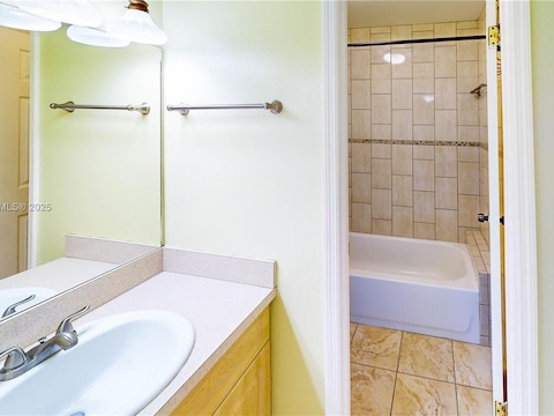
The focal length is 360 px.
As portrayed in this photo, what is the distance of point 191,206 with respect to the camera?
154cm

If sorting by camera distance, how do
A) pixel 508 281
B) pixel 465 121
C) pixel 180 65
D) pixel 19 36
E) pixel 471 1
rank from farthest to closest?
pixel 465 121 → pixel 471 1 → pixel 180 65 → pixel 508 281 → pixel 19 36

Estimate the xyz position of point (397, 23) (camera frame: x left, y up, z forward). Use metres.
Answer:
(-1.10, 1.68, 3.32)

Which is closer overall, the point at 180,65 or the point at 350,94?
the point at 180,65

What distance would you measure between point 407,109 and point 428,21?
758mm

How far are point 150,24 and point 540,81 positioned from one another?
1385 millimetres

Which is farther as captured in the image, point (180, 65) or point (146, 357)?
point (180, 65)

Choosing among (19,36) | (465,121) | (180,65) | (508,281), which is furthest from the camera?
(465,121)

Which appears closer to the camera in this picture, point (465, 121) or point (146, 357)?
point (146, 357)

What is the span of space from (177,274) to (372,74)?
9.47 ft

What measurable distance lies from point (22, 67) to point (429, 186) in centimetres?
330

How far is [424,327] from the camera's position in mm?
2592

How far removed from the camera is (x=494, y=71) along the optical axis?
4.40 ft

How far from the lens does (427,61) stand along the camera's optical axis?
336 centimetres

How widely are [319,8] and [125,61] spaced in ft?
2.63

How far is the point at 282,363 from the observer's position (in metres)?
1.43

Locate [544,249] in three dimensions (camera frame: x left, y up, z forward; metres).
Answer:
(-0.86, -0.13, 1.18)

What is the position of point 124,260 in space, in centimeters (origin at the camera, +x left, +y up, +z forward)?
(61, -21, 142)

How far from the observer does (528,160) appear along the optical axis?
1.17 meters

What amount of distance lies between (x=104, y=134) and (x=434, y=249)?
2.97 m

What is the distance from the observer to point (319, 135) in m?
1.32

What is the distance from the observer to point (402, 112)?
350 centimetres

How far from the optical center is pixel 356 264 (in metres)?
3.49
